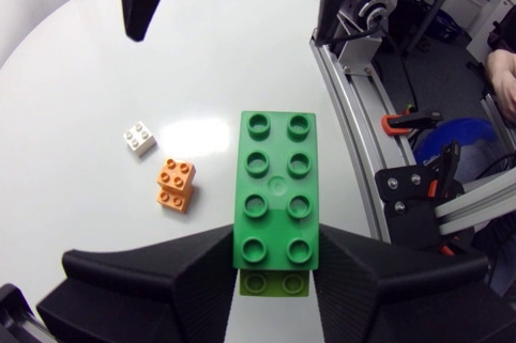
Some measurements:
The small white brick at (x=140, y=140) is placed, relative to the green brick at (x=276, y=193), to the left in this shot.
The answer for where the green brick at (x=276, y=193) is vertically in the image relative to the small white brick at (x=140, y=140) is down.
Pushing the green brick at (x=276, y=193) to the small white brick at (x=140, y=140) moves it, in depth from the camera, farther
